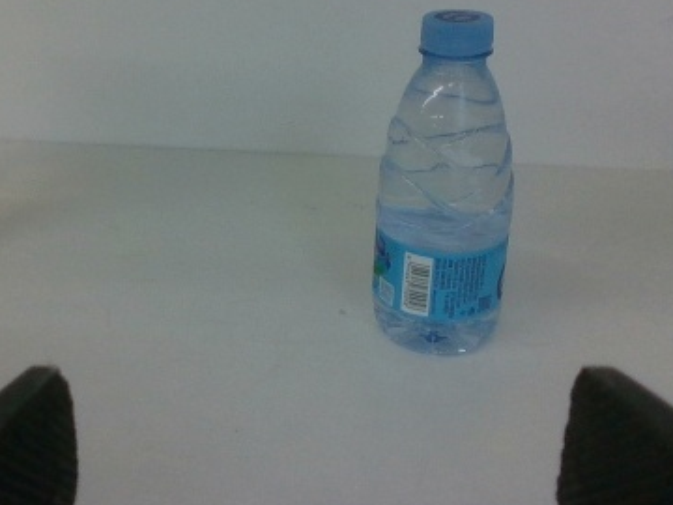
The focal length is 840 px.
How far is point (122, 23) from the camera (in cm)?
62.3
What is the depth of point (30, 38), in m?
0.636
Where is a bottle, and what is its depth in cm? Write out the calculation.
Position in the image: (443, 199)
Edges: (429, 351), (463, 12)
Size in the image = √((463 - 429)² + (351 - 12)²) = 341 px
Actual size ≈ 16.2 cm
Distance = focal length · actual size / size in the image = 840 · 16.2 / 341 = 39.9 cm
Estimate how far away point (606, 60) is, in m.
0.596
